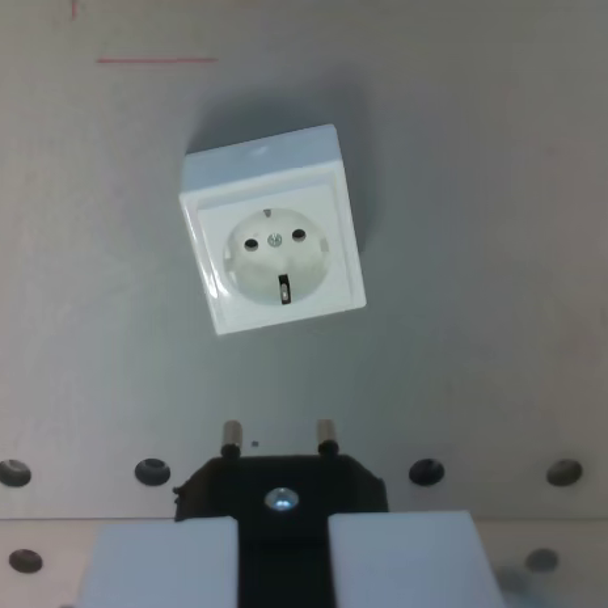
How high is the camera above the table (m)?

0.322 meters

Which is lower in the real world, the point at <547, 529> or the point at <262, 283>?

The point at <547, 529>

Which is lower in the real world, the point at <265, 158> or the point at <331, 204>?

The point at <265, 158>

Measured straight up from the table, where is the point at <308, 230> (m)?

0.033 meters

